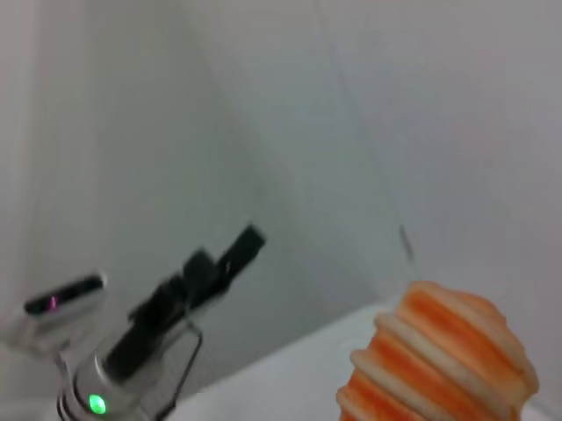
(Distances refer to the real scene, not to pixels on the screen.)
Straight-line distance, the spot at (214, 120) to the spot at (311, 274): 32.9 cm.
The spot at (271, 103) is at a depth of 85.3 cm.
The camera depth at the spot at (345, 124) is 72.9 cm.
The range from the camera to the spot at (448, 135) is 56.1 cm.
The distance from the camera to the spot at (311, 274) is 97.9 cm.
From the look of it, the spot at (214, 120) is 87.1 cm from the camera.
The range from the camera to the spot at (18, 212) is 77.4 cm.
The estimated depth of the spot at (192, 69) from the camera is 84.4 cm.
